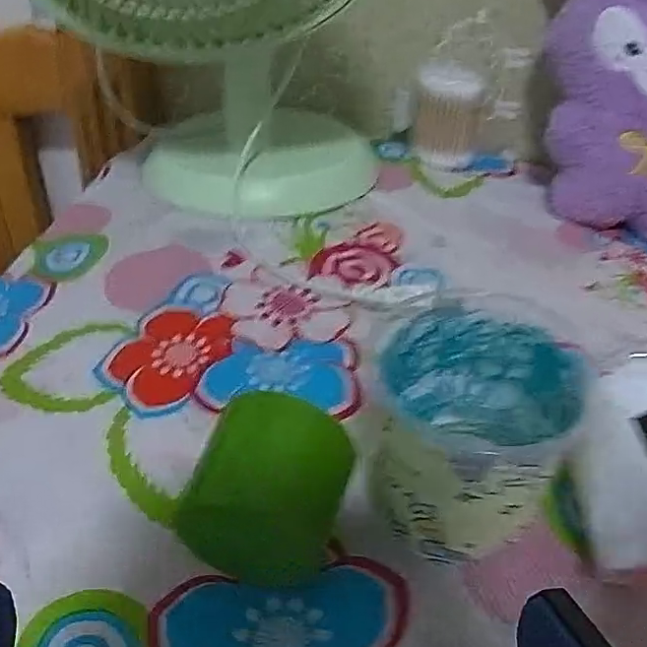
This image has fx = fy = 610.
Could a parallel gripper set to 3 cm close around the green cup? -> No
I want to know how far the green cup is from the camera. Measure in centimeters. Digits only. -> 18.0
